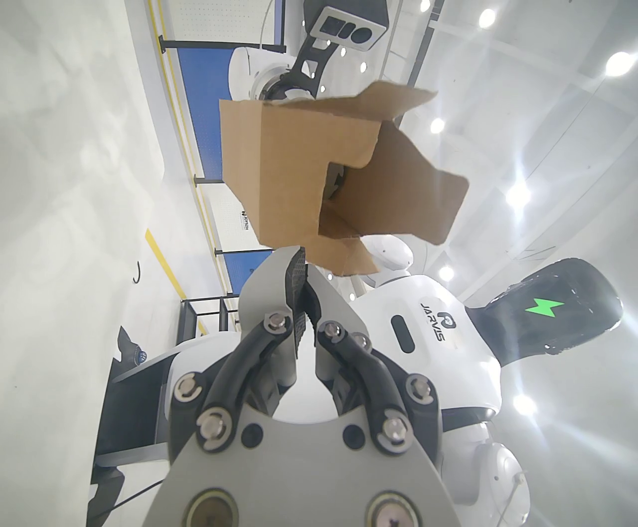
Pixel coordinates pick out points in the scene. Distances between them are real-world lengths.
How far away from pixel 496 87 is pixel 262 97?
446.1cm

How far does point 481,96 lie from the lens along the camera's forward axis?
10.618ft

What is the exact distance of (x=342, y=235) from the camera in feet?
0.580

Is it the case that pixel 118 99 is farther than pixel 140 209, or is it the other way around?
pixel 140 209

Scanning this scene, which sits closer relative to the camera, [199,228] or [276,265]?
[276,265]

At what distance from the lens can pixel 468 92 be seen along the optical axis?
11.081 ft

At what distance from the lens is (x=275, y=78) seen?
10.45 inches

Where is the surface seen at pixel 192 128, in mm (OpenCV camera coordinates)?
(-1300, -1611, 2675)

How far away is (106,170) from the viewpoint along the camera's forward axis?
1.042ft

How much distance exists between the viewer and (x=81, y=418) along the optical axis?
9.25 inches

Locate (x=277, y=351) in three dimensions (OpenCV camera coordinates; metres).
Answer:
(-0.010, 0.029, 0.084)

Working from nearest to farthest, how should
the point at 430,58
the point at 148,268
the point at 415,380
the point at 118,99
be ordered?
the point at 415,380, the point at 118,99, the point at 148,268, the point at 430,58

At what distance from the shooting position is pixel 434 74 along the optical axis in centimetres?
375.9

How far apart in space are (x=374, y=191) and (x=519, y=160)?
4.426m

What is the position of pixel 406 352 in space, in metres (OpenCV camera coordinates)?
(0.171, 0.142, 0.398)

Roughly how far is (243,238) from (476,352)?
13.463 feet

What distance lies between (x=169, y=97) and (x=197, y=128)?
389 mm

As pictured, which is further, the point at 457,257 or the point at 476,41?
the point at 457,257

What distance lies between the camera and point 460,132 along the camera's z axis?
370.0 cm

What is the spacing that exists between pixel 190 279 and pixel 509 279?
469.1 cm

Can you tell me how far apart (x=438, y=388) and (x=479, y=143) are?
4473 millimetres

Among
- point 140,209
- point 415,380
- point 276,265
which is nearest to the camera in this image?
point 415,380

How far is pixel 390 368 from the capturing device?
0.259 feet
